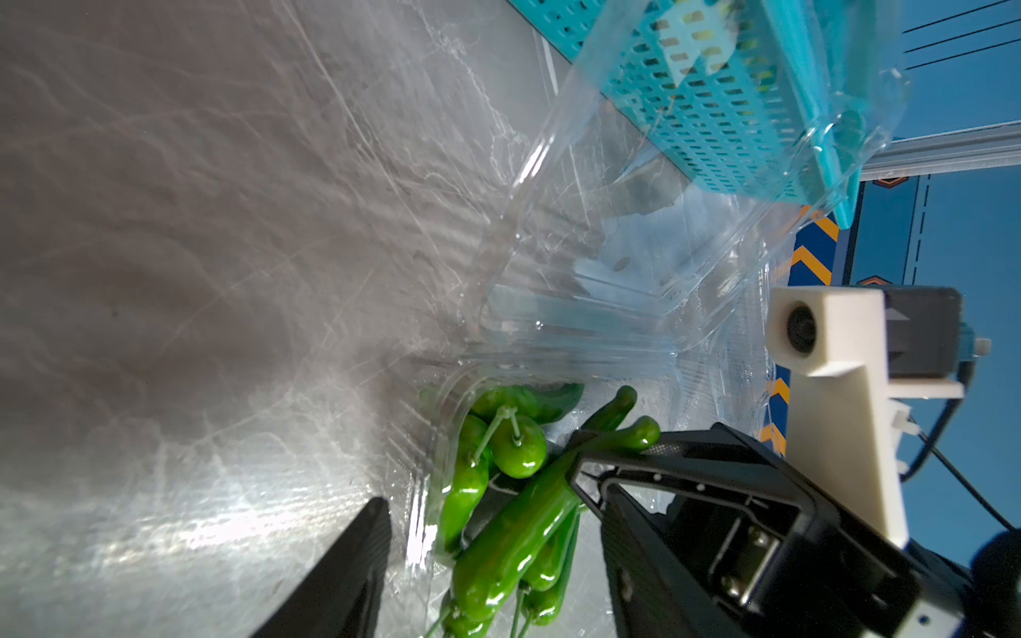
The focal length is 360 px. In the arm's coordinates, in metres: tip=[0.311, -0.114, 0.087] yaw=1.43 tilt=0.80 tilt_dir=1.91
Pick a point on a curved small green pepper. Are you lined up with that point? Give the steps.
Curved small green pepper: pixel (469, 484)
Going straight down, the gripper lands at: (383, 426)
Error right in the image ≈ 0.027 m
Error up in the image ≈ -0.024 m
Image right, in the arm's axes = (cos(yaw), sin(yaw)) = (cos(1.43), sin(1.43)) = (0.140, 0.990)
Image up, in the arm's axes = (-sin(yaw), cos(yaw)) = (-0.990, 0.140)
Move = error right · image right + error up · image up = 0.027 · (0.140, 0.990) + (-0.024) · (-0.990, 0.140) = (0.028, 0.023) m
Goal = tip + move = (0.311, -0.114) + (0.028, 0.023) = (0.339, -0.091) m
Length of the move = √(0.028² + 0.023²) = 0.036 m
Lined up (within 0.02 m)? 0.036 ≥ 0.02, so no
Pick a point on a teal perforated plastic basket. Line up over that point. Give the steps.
Teal perforated plastic basket: pixel (714, 85)
Going straight down, the gripper lands at: (383, 426)
Error right in the image ≈ 0.140 m
Error up in the image ≈ 0.141 m
Image right, in the arm's axes = (cos(yaw), sin(yaw)) = (cos(1.43), sin(1.43)) = (0.140, 0.990)
Image up, in the arm's axes = (-sin(yaw), cos(yaw)) = (-0.990, 0.140)
Move = error right · image right + error up · image up = 0.140 · (0.140, 0.990) + 0.141 · (-0.990, 0.140) = (-0.120, 0.158) m
Goal = tip + move = (0.311, -0.114) + (-0.120, 0.158) = (0.191, 0.044) m
Length of the move = √((-0.120)² + 0.158²) = 0.198 m
Lined up already (within 0.02 m)? 0.198 ≥ 0.02, so no
